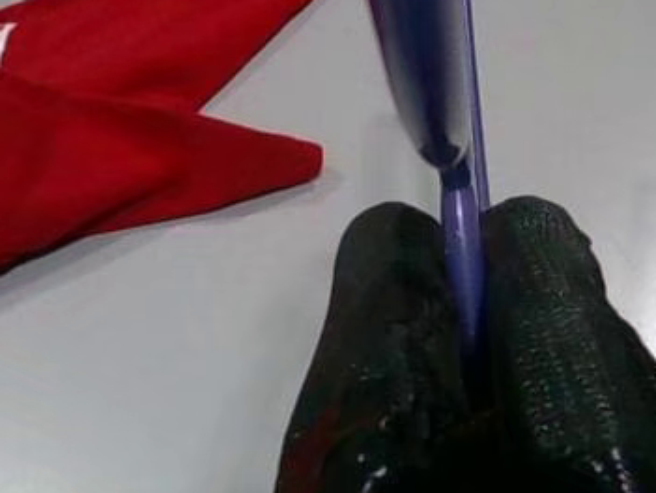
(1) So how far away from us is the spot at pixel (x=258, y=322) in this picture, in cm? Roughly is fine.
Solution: ~24 cm.
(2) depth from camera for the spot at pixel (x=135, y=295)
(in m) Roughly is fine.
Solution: ~0.25 m.
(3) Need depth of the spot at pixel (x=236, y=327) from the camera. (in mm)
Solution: ~241 mm.
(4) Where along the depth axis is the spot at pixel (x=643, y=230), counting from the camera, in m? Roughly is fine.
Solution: ~0.26 m.
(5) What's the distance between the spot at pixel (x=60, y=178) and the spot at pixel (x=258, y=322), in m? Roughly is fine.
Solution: ~0.09 m.
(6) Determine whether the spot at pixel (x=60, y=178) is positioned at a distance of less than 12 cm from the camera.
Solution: Nope.
